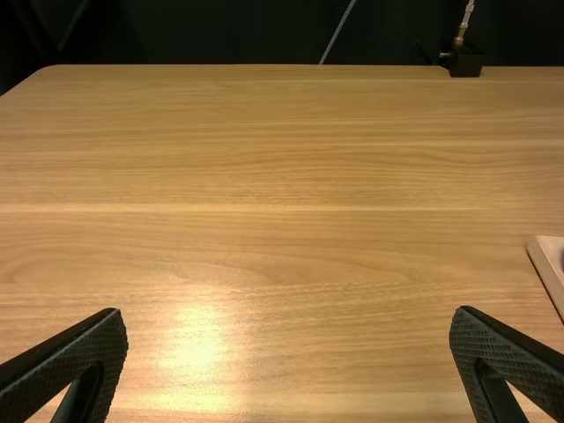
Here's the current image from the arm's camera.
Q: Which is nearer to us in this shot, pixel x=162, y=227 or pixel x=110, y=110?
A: pixel x=162, y=227
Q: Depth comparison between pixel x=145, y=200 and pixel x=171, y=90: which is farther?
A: pixel x=171, y=90
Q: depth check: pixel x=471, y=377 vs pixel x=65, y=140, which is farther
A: pixel x=65, y=140
